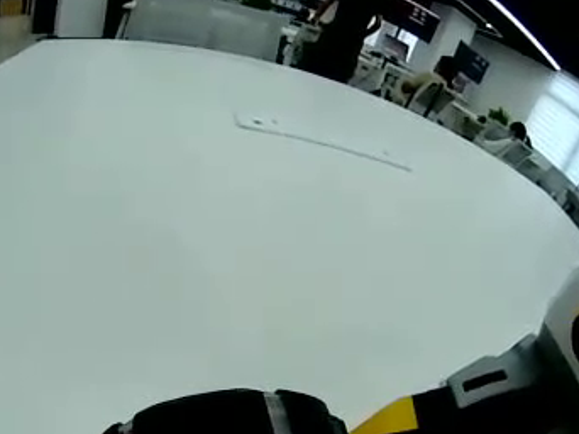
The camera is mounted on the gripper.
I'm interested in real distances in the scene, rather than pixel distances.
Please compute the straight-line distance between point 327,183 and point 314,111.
The distance is about 30.4 cm.
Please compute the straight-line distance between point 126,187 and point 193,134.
The distance is about 14.4 cm.
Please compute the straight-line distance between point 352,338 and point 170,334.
The distance is about 12.2 cm.
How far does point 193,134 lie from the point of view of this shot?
Roughly 40.3 cm.
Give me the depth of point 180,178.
The camera is 31.6 cm from point 180,178.
